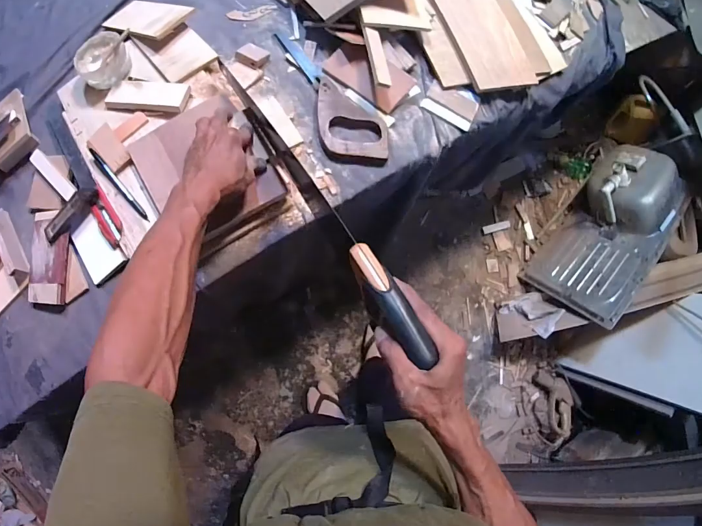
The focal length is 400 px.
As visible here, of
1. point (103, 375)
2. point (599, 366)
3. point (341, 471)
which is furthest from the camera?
point (599, 366)

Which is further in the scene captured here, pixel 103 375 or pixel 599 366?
pixel 599 366

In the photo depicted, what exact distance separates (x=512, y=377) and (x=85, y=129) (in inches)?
57.77

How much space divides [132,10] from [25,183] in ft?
1.24

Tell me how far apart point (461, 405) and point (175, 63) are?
2.008 ft

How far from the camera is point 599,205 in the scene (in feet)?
4.13

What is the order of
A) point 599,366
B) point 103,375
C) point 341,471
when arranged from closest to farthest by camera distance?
1. point 103,375
2. point 341,471
3. point 599,366

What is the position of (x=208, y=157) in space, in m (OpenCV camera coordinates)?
(-0.151, -0.117, 0.404)

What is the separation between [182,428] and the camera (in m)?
1.20

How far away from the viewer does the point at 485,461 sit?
1.091 feet

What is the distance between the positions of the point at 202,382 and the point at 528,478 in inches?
46.72

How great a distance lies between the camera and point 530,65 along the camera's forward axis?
0.61 m

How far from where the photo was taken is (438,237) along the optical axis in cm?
139.7

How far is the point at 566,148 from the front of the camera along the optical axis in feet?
5.19

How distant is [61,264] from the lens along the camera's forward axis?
46.0 centimetres

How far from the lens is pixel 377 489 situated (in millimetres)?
373

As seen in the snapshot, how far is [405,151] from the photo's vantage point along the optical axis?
584 millimetres

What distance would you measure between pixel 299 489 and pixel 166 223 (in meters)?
0.32

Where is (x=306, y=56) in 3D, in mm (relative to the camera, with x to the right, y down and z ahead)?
(-61, -334, 579)

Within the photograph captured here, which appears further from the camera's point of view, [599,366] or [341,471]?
[599,366]

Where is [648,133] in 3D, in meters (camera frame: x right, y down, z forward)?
(1.734, -0.775, 1.726)

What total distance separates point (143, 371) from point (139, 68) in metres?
0.53
